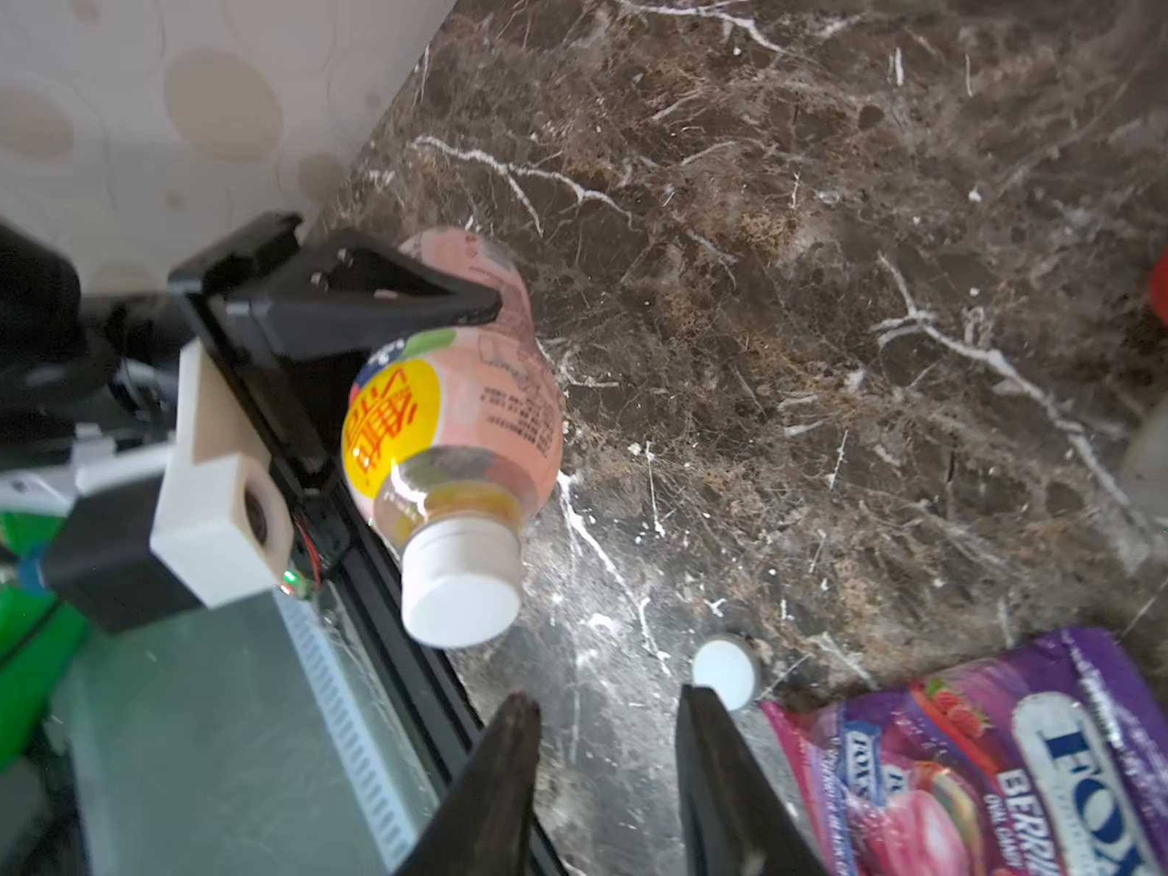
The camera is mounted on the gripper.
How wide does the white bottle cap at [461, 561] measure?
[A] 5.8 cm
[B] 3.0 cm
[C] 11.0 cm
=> B
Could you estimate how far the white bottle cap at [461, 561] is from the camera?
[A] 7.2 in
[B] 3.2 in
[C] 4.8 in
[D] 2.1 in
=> C
